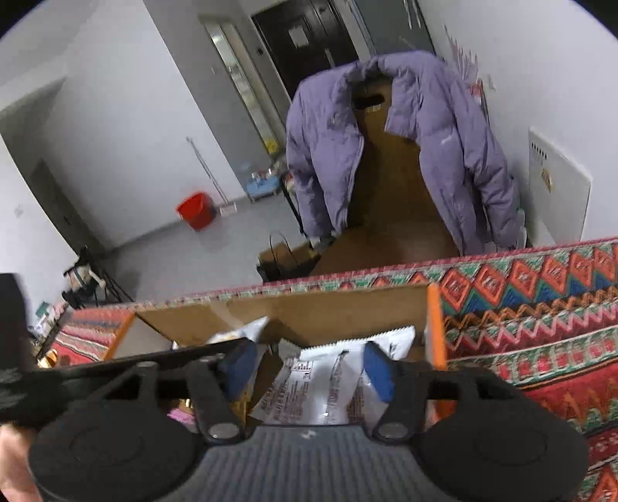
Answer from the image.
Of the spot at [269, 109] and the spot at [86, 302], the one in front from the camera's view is the spot at [86, 302].
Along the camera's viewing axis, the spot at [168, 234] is 9.8 feet out.
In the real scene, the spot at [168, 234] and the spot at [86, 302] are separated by 4.6 feet, point to point.
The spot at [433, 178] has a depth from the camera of 2.2 feet.
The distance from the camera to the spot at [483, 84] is 3.3 feet.
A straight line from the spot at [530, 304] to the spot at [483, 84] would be 4.8 feet long.
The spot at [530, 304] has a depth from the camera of 0.6 feet.
